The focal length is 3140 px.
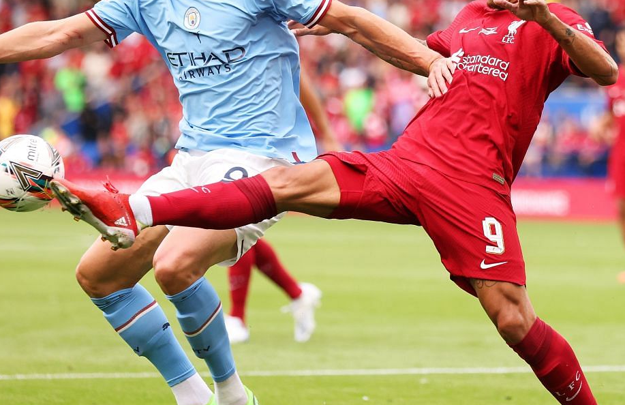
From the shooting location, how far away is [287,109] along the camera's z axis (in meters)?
14.0

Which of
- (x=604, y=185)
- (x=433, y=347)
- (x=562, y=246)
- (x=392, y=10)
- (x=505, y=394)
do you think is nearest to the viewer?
(x=505, y=394)

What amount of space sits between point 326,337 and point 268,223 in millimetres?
10484

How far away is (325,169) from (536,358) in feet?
3.60

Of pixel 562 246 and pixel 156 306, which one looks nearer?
pixel 156 306

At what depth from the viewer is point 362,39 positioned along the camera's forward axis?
507 inches

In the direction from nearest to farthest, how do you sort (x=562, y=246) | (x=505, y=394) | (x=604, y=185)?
1. (x=505, y=394)
2. (x=562, y=246)
3. (x=604, y=185)

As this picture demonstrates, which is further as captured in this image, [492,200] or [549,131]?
[549,131]

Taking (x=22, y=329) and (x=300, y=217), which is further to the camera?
(x=300, y=217)

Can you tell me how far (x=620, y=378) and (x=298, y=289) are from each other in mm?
4539

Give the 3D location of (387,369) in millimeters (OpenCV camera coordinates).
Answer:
(475, 1061, 19903)

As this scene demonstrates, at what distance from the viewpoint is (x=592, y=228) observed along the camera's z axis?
51135mm

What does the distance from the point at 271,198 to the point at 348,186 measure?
428mm

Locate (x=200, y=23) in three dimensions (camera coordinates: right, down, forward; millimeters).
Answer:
(-482, -772, 13554)

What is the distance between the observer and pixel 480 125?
489 inches

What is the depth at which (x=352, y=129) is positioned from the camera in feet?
196

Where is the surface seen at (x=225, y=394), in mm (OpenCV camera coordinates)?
(-370, 822, 13479)

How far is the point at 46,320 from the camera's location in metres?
24.9

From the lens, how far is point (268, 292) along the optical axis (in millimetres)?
30501

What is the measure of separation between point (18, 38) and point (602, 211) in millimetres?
41244

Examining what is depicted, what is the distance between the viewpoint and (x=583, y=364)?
20391 millimetres

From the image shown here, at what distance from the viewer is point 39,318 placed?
2532cm

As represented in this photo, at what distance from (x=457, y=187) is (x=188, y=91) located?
6.91 feet
